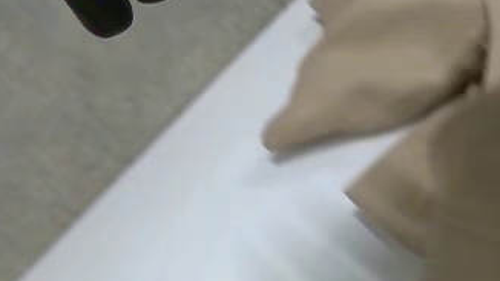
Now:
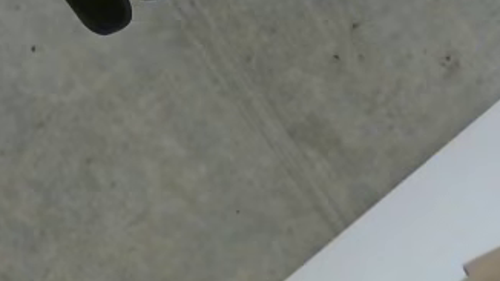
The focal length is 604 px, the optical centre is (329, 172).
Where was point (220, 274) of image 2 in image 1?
[175, 53]
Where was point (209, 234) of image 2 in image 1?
[159, 14]
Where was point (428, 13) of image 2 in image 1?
out of view
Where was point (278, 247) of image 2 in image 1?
[229, 24]
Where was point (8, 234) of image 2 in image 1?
out of view
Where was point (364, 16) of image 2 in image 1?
out of view
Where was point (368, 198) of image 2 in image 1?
out of view
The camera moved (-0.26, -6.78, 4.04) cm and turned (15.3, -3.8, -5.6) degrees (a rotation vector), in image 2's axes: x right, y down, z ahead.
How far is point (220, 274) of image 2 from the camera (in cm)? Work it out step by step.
Same point in image 1: (175, 53)
Lens distortion: small
Without the rotation = (175, 53) rotated by (-15.3, 3.8, 5.6) degrees = (224, 204)
Shift in y = 204 - 274 = -70 px
Pixels from centre = 204 - 172 = 32 px
Depth = (focal length * move down - pixels from centre * move ahead) / shift = (604 * (-6.78) - 32 * 4.04) / (-70) = (-4095.12 - 129.28) / (-70) = -4224.4 / (-70) = 60.3 cm
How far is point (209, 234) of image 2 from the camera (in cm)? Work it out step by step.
Same point in image 1: (159, 14)
Lens distortion: small
Without the rotation = (159, 14) rotated by (-15.3, 3.8, 5.6) degrees = (214, 167)
Shift in y = 167 - 234 = -67 px
Pixels from centre = 167 - 172 = -5 px
Depth = (focal length * move down - pixels from centre * move ahead) / shift = (604 * (-6.78) - (-5) * 4.04) / (-67) = (-4095.12 - (-20.2)) / (-67) = -4074.92 / (-67) = 60.8 cm
